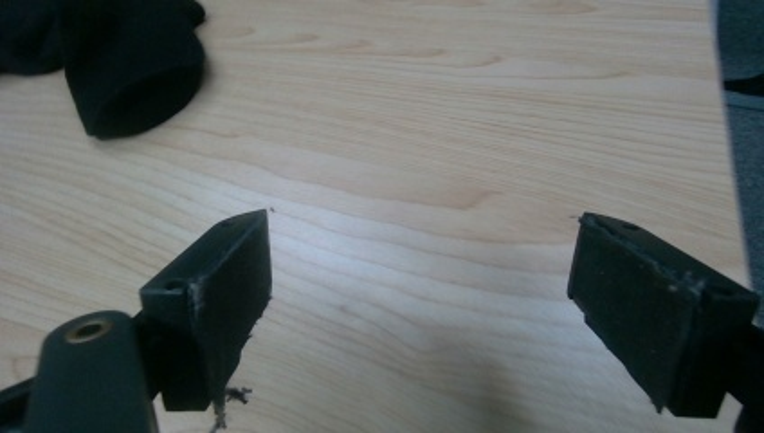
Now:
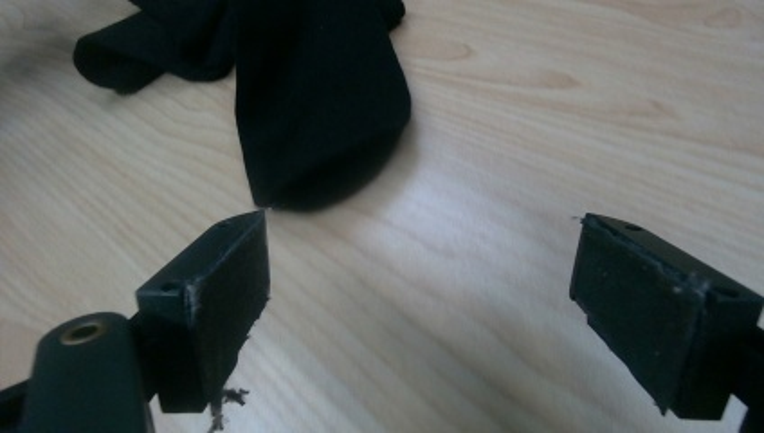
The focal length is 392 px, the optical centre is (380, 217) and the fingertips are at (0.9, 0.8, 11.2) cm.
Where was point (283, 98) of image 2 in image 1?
[106, 65]
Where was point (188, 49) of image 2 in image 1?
[21, 49]
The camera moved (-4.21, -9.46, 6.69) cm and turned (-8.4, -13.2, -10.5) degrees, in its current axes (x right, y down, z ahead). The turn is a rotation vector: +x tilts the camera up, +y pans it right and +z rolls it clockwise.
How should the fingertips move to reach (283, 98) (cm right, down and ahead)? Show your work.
Same point in image 1: (106, 65)
Lens distortion: small
Corrected for the turn = (106, 65) rotated by (8.4, 13.2, 10.5) degrees = (243, -22)
Disparity in y = -22 - 98 = -120 px
Pixels from centre = -22 - 217 = -239 px
Depth = (focal length · move down - pixels from centre · move ahead) / disparity = (392 · (-9.46) - (-239) · 6.69) / (-120) = (-3708.32 - (-1598.91)) / (-120) = -2109.41 / (-120) = 17.6 cm
Right of the camera = (x - centre x) · depth / focal length = (283 - 380) · 17.6 / 392 = -4.4 cm
Down from the camera = (y - centre y) · depth / focal length = (98 - 217) · 17.6 / 392 = -5.3 cm
From the fingertips = (right, down, depth) - fingertips = (-4.4, -5.3, 17.6) - (0.9, 0.8, 11.2) = (-5.3, -6.1, 6.4) cm
Between the fingers? no
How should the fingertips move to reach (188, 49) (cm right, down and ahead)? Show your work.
Same point in image 1: (21, 49)
Lens distortion: small
Corrected for the turn = (21, 49) rotated by (8.4, 13.2, 10.5) degrees = (176, -43)
Disparity in y = -43 - 49 = -92 px
Pixels from centre = -43 - 217 = -260 px
Depth = (focal length · move down - pixels from centre · move ahead) / disparity = (392 · (-9.46) - (-260) · 6.69) / (-92) = (-3708.32 - (-1739.4)) / (-92) = -1968.92 / (-92) = 21.4 cm
Right of the camera = (x - centre x) · depth / focal length = (188 - 380) · 21.4 / 392 = -10.5 cm
Down from the camera = (y - centre y) · depth / focal length = (49 - 217) · 21.4 / 392 = -9.2 cm
From the fingertips = (right, down, depth) - fingertips = (-10.5, -9.2, 21.4) - (0.9, 0.8, 11.2) = (-11.4, -10.0, 10.2) cm
Between the fingers? no
